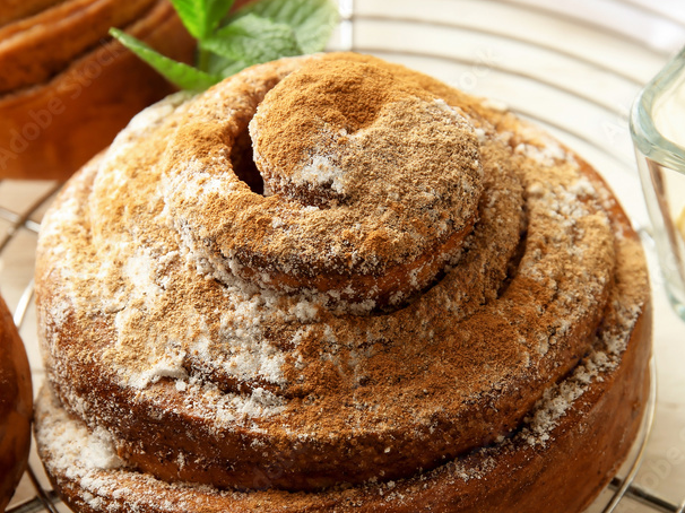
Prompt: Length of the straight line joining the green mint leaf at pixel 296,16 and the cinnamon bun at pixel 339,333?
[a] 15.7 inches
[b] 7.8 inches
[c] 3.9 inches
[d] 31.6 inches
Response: [c]

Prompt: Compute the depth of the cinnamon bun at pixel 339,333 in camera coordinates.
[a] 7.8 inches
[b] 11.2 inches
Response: [a]

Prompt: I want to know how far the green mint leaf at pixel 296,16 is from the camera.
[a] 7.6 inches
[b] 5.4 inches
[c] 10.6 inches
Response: [c]

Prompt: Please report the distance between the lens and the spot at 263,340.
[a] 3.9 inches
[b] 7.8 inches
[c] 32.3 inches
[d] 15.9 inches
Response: [b]

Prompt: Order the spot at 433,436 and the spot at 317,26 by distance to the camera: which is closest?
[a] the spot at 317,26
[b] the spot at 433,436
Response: [b]

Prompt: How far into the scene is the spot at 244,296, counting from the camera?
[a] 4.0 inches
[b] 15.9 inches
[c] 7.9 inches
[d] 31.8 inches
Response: [c]

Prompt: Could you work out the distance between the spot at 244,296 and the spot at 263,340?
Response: 0.3 inches

